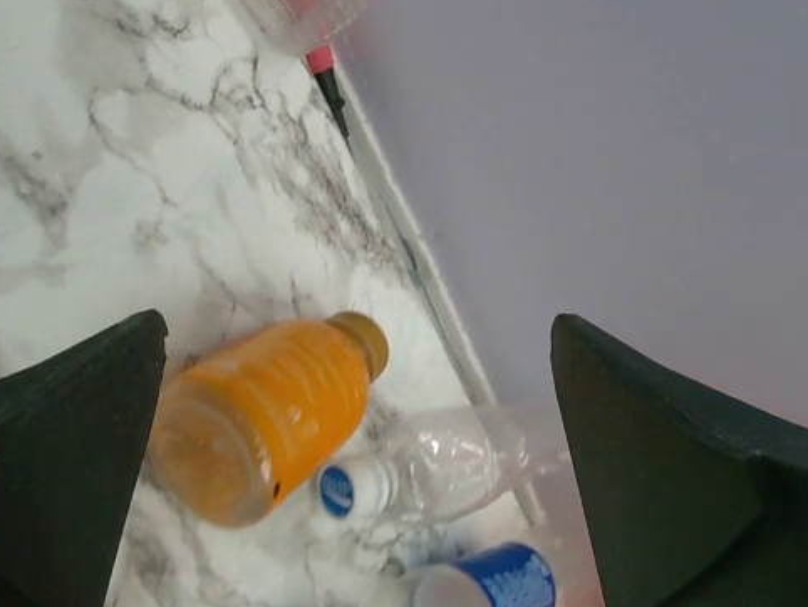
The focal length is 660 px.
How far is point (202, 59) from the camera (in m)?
0.308
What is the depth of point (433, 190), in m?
0.415
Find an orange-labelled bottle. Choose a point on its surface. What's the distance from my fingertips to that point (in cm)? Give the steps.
Where the fingertips would meet: pixel (356, 328), depth ≈ 14.9 cm
Orange-labelled bottle: pixel (248, 421), depth ≈ 23.6 cm
Ahead = object depth − fingertip depth = 23.6 − 14.9 = 8.7 cm
Right of the fingertips ≈ -4.3 cm
Down from the fingertips ≈ 4.5 cm
Total distance = √(ahead² + right² + down²) = √(8.7² + (-4.3)² + 4.5²) = 10.7 cm
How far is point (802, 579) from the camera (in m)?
0.061
